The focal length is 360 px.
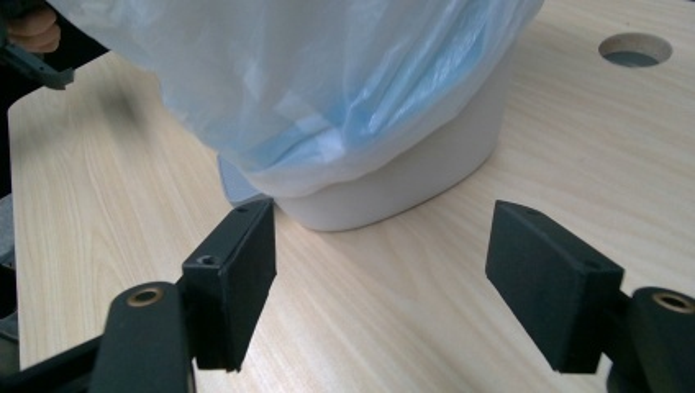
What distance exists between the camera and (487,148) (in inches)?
9.61

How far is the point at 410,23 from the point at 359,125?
0.042 m

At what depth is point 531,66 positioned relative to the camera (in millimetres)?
310

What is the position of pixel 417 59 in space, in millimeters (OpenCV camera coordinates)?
(27, -53, 136)

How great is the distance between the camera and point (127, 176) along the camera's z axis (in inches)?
13.58

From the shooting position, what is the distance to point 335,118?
0.151 metres

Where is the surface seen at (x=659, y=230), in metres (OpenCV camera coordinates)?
(0.181, 0.019, 0.204)

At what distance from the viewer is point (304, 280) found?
0.236 meters

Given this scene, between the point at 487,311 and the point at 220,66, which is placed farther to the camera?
the point at 487,311

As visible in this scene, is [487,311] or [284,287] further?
[284,287]

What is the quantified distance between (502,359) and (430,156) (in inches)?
4.61

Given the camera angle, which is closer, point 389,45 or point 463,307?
point 389,45

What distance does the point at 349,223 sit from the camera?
9.46 inches

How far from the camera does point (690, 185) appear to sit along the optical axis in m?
0.216

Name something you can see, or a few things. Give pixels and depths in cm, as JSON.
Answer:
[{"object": "pale blue plastic liner", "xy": [328, 90], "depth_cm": 14.3}]

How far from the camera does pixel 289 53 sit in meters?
0.131

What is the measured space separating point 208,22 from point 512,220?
0.372 feet

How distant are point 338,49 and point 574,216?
183mm
